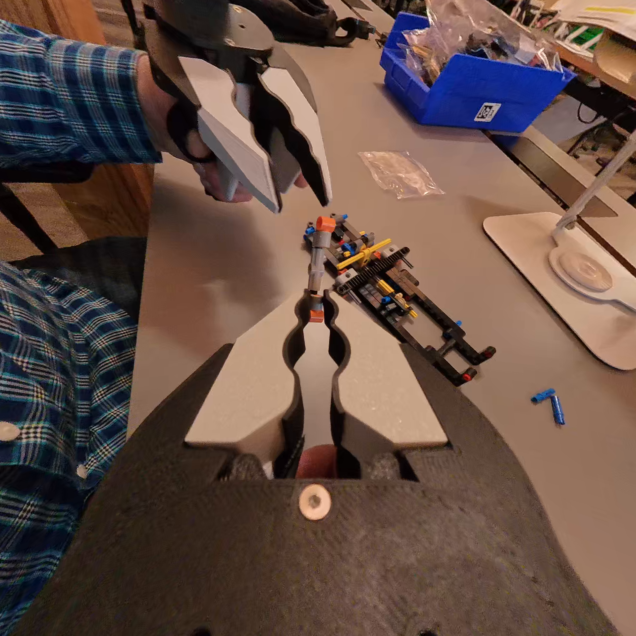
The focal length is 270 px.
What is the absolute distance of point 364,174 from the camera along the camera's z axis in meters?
0.375

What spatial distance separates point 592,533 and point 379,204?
13.71 inches

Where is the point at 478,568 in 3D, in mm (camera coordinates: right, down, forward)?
(25, 39, 42)

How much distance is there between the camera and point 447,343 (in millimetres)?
235

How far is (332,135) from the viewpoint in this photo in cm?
41.8

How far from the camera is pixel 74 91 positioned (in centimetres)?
20.3

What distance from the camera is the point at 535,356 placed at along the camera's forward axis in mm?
253

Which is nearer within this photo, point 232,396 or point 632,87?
point 232,396

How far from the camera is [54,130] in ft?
0.719

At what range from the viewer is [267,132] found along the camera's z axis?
0.192 m

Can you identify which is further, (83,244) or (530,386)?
(83,244)

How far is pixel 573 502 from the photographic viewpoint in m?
0.188

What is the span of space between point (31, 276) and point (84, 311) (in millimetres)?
67

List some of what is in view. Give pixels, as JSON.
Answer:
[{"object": "clear bag", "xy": [399, 174]}, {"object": "black Lego chassis", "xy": [396, 292]}]

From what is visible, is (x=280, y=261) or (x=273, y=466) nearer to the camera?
(x=273, y=466)

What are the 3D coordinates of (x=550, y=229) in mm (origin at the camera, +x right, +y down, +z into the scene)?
(324, -123, 372)

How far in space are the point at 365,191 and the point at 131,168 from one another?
569 mm

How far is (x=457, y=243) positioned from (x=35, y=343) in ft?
1.293
